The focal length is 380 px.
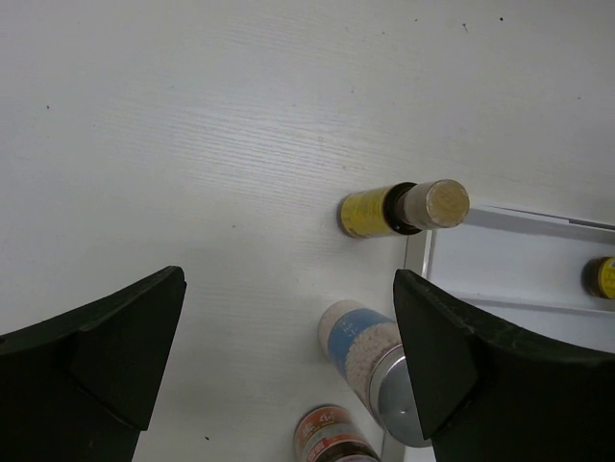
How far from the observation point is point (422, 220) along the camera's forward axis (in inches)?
8.64

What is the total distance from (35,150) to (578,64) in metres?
0.54

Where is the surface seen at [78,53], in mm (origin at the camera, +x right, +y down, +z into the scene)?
(-188, -153, 316)

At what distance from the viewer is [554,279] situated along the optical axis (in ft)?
1.28

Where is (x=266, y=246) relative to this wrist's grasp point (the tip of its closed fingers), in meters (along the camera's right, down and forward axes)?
(-0.025, -0.006, 0.195)

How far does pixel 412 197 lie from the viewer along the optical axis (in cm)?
22.4

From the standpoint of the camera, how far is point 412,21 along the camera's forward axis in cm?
37.0

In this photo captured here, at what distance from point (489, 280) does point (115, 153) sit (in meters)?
0.37

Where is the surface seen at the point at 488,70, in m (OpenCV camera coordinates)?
(0.194, -0.169, 0.385)

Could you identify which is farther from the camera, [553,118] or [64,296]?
[553,118]

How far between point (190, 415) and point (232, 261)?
0.462 feet

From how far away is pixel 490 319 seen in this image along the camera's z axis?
0.304ft

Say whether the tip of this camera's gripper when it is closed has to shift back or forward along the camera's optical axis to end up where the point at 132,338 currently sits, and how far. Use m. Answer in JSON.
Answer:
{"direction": "back", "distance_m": 0.042}

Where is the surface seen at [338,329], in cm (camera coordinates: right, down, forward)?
(3.1, 7.6, 30.1)

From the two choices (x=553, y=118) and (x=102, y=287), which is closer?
(x=102, y=287)

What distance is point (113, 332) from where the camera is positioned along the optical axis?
0.10 m

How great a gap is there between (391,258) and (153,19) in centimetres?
30.5

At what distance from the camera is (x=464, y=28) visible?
380 millimetres

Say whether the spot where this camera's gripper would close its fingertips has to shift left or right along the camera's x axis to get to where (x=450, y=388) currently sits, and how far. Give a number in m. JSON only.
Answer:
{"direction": "right", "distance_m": 0.042}

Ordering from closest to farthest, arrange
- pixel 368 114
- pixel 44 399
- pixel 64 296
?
pixel 44 399 < pixel 64 296 < pixel 368 114

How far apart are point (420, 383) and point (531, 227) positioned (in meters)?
0.33

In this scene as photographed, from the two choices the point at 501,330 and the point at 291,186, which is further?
the point at 291,186

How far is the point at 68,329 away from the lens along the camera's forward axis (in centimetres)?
8.4

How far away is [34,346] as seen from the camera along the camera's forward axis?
72 mm

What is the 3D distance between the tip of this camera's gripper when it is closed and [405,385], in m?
0.11

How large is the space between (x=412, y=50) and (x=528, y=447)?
15.05 inches

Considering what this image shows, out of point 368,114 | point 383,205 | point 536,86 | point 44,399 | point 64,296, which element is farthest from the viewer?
point 536,86
